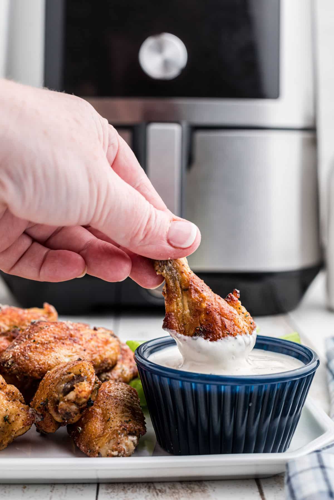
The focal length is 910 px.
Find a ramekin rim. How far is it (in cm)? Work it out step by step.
Pixel: (230, 378)
Endpoints: (135, 362), (317, 366)
Apparent span = √((317 − 135)² + (366 − 362)²) = 182 px
True span ≈ 8.8 cm
Distance from the camera = focal length × true span / apparent span = 910 × 8.8 / 182 = 44.0 cm
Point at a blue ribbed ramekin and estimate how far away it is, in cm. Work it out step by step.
Pixel: (225, 403)
Endpoints: (148, 406), (304, 401)
Apparent span = √((304 − 148)² + (406 − 401)²) = 156 px
True span ≈ 7.7 cm
Distance from the camera = focal length × true span / apparent span = 910 × 7.7 / 156 = 44.9 cm
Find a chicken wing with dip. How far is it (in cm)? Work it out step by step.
Pixel: (204, 319)
Endpoints: (156, 261), (240, 361)
Apparent span = √((240 − 156)² + (361 − 261)²) = 131 px
True span ≈ 6.8 cm
Distance from the camera = focal length × true span / apparent span = 910 × 6.8 / 131 = 47.2 cm
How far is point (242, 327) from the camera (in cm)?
47.0
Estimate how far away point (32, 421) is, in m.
0.46
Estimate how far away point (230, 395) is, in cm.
43.6
